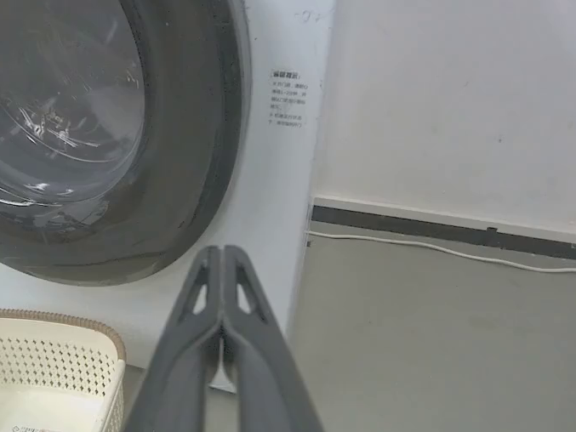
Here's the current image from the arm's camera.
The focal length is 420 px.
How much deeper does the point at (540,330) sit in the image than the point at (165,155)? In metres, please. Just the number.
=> 0.444
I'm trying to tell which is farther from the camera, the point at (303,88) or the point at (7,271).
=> point at (7,271)
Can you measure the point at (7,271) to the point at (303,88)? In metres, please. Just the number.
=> 0.493
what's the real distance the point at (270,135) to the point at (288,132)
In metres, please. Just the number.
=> 0.018
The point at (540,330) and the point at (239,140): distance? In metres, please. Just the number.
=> 0.730
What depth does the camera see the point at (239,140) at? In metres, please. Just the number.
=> 0.368
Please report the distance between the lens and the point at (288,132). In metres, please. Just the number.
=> 0.396
